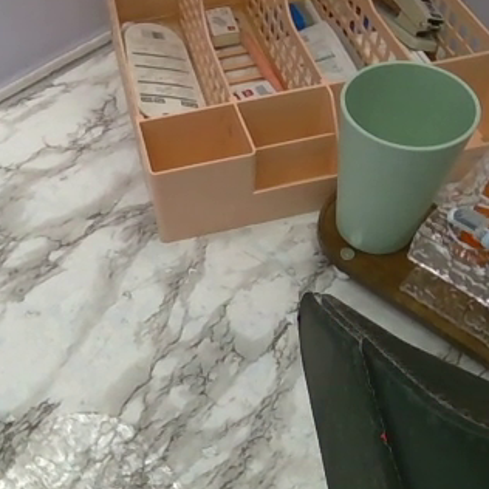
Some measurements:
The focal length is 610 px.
If the image were rotated by two quarter turns, would the mint green cup sit on the right or left? Left.
After spinning the image a half circle, would the mint green cup lie right or left of centre? Left.
